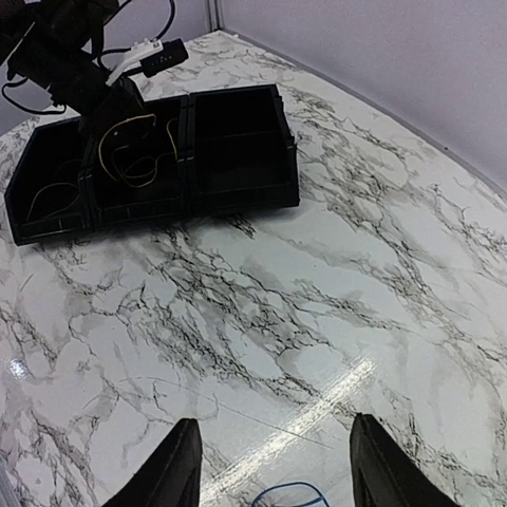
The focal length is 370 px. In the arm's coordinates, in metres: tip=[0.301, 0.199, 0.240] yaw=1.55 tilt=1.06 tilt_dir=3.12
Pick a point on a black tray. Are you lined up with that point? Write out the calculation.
Black tray: at (189, 148)
Where the gripper would land if lowered straight down: (273, 460)
Offset right in the image ≈ -0.091 m
Offset up in the image ≈ 0.305 m
Image right, in the arm's axes = (cos(yaw), sin(yaw)) = (cos(1.55), sin(1.55)) = (0.021, 1.000)
Image up, in the arm's axes = (-sin(yaw), cos(yaw)) = (-1.000, 0.021)
Move = offset right * image right + offset up * image up = -0.091 * (0.021, 1.000) + 0.305 * (-1.000, 0.021) = (-0.307, -0.085) m
New position = tip + move = (0.301, 0.199) + (-0.307, -0.085) = (-0.006, 0.114) m
Distance to move = sqrt((-0.307)^2 + (-0.085)^2) = 0.319 m
Lined up (within 0.02 m)? 0.319 >= 0.02, so no
